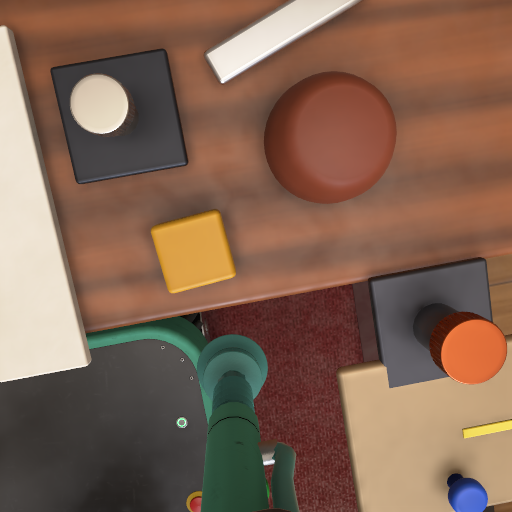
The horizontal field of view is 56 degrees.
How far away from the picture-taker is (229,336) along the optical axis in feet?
0.73

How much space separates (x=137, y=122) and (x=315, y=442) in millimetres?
1017

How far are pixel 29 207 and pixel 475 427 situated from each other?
371mm

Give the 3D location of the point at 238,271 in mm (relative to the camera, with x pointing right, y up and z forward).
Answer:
(-13, -12, 362)

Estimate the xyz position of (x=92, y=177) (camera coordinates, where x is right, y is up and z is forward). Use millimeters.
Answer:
(-114, 55, 337)

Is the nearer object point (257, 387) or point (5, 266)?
point (257, 387)

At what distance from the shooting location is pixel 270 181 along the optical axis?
1.161ft

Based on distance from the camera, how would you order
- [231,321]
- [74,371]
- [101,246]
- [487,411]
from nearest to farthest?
[101,246] < [487,411] < [74,371] < [231,321]

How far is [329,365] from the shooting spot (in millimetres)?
1138

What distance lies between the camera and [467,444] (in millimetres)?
382

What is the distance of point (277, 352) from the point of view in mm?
1127

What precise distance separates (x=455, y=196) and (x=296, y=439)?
3.067 ft

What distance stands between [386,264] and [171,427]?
2.170 feet

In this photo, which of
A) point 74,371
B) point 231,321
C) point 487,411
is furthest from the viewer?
point 231,321

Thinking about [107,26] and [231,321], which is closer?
[107,26]

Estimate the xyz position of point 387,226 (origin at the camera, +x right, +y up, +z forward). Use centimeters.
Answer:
(9.9, 2.2, 36.3)

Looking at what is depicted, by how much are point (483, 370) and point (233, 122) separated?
23.7 centimetres

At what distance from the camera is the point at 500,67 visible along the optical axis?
0.35 m

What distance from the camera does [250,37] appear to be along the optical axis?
33.1cm

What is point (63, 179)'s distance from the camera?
0.35 m

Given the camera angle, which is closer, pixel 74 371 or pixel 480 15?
pixel 480 15

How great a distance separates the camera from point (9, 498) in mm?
896

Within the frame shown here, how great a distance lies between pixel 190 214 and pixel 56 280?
0.347ft
